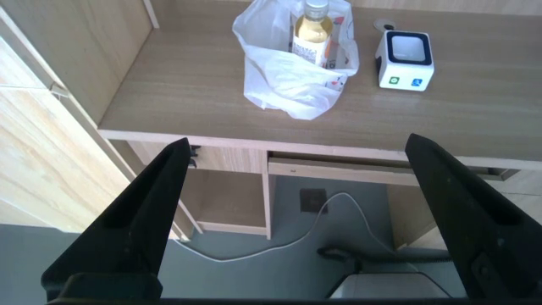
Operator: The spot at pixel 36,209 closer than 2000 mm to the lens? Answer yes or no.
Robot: yes
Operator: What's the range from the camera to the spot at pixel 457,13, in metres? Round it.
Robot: 0.75 m
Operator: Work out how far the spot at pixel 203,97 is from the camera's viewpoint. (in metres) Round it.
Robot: 0.57 m
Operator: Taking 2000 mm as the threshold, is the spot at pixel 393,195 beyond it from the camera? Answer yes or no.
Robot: no
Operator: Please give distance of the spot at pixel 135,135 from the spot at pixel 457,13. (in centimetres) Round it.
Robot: 86 cm
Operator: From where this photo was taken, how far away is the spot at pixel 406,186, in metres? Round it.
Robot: 1.05 m
